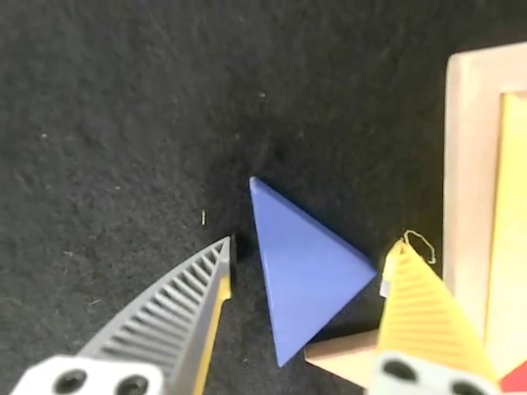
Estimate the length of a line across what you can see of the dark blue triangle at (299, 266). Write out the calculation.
Physical size ≈ 3.4 cm
Edges: (263, 272), (364, 256)
Apparent size = √((364 − 263)² + (272 − 256)²) = 102 px
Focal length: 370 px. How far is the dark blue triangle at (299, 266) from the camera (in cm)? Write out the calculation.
Distance = focal length × physical size ÷ apparent size = 370 × 3.4 ÷ 102 = 12.3 cm
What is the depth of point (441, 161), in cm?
11.5
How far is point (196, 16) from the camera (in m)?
0.10
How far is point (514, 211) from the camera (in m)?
0.11
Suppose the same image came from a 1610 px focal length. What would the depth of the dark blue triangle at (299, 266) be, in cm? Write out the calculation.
Distance = focal length × physical size ÷ apparent size = 1610 × 3.4 ÷ 102 = 53.7 cm
